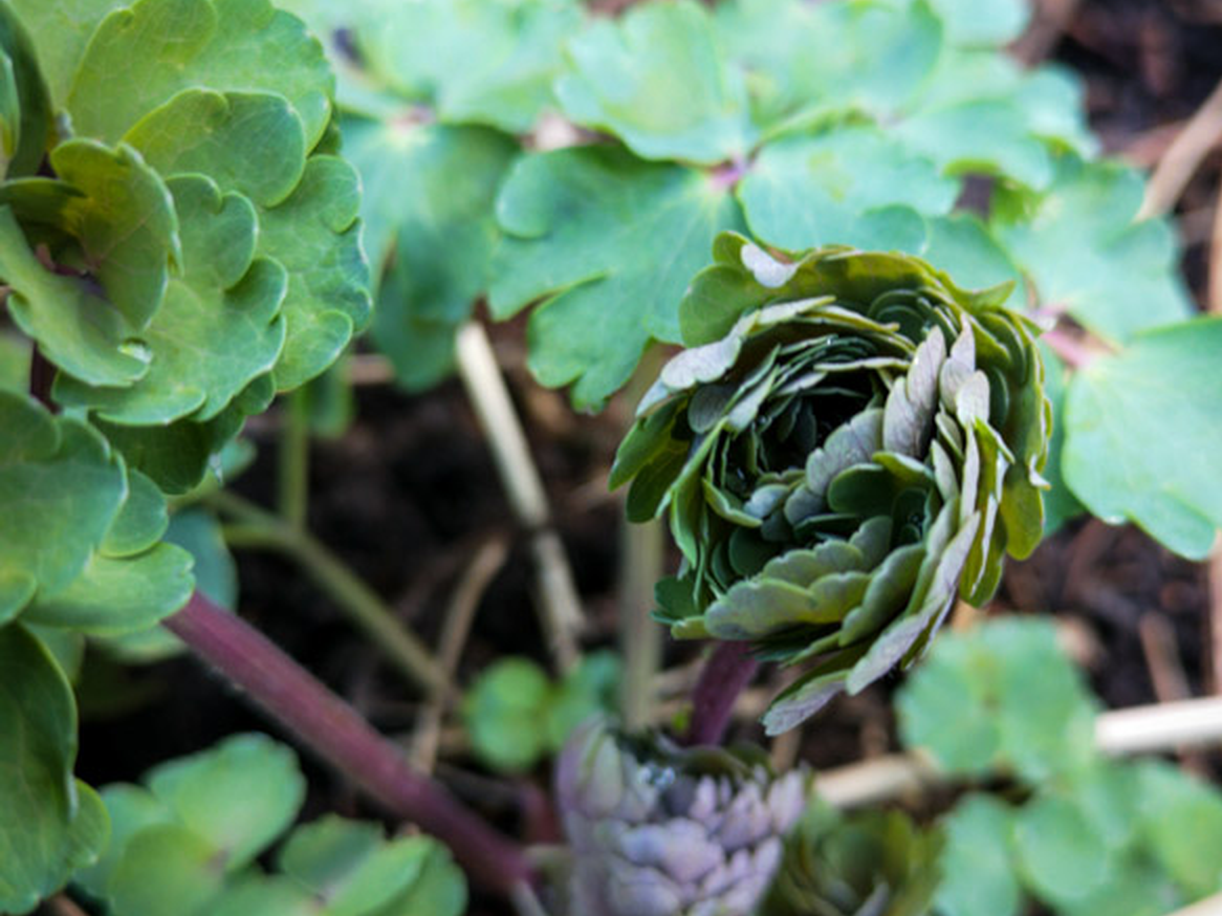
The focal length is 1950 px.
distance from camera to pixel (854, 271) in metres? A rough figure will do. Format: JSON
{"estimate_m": 0.13}
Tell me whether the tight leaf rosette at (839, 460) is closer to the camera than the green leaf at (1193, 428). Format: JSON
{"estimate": true}
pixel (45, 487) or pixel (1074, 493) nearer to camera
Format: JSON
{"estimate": "pixel (45, 487)"}
